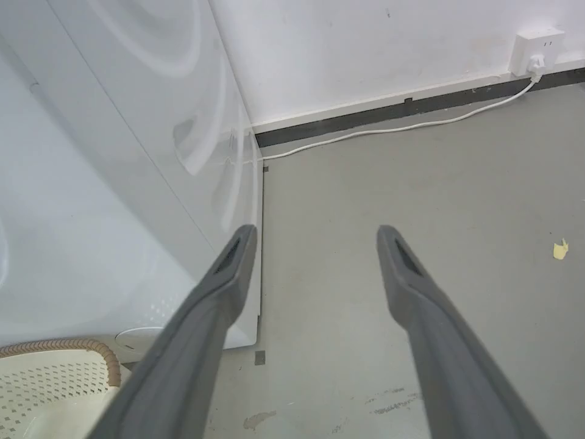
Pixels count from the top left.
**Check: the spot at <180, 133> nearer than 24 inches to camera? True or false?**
True

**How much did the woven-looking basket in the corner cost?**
I can't tell its price from a photo.

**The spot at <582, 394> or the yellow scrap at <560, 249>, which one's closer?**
Should be the spot at <582, 394>.

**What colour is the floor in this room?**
Grey

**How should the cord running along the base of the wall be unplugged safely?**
Grip the plug itself and pull it straight out rather than tugging on the cord.

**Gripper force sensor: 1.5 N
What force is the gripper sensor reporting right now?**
1.5 N

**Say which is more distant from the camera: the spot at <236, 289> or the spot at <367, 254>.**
I think the spot at <367, 254>.

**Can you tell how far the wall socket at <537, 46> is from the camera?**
Close to 24.4 inches.

